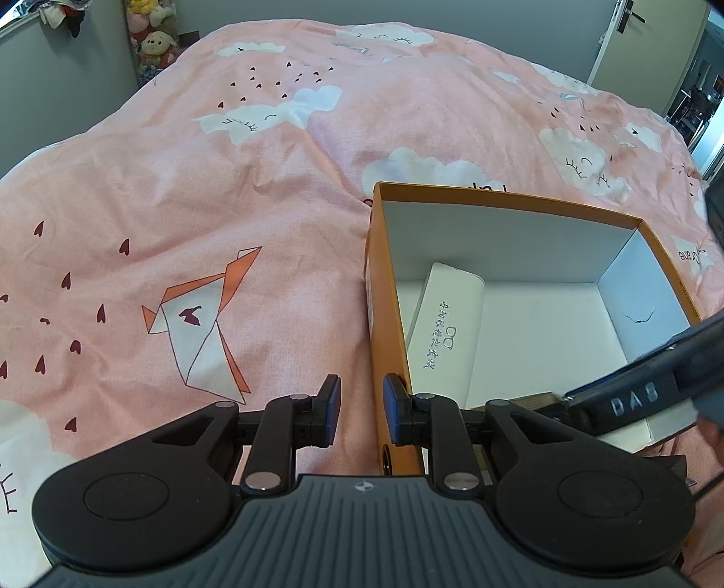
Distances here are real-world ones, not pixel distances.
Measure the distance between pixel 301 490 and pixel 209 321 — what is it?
0.716ft

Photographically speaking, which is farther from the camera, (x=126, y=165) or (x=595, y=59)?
(x=595, y=59)

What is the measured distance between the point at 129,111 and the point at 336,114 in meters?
0.400

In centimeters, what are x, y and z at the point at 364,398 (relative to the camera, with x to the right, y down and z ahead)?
(0.1, 7.2, 24.7)

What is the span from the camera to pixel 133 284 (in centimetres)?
23.5

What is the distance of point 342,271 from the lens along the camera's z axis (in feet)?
0.975

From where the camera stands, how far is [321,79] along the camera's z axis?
1.440 feet

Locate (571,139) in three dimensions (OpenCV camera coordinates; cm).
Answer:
(36.4, -28.4, 45.7)

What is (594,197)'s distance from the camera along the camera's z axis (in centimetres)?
38.3

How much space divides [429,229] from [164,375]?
9.50 inches

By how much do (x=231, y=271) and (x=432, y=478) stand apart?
0.249 metres

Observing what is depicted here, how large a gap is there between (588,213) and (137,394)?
0.415m

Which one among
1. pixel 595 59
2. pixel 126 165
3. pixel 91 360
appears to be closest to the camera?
pixel 91 360

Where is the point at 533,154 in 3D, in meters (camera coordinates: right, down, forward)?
(0.217, -0.188, 0.363)

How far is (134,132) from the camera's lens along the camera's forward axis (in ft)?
1.122

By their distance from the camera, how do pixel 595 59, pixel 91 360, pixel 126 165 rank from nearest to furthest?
pixel 91 360, pixel 126 165, pixel 595 59

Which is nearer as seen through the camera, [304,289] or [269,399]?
[269,399]

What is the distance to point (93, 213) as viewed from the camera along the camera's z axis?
0.233 m

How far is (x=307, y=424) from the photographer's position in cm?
10.0

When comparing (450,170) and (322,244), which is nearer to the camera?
(322,244)

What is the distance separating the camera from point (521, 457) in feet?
0.205

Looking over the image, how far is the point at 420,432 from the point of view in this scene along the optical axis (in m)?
0.101

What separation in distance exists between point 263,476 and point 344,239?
0.272m
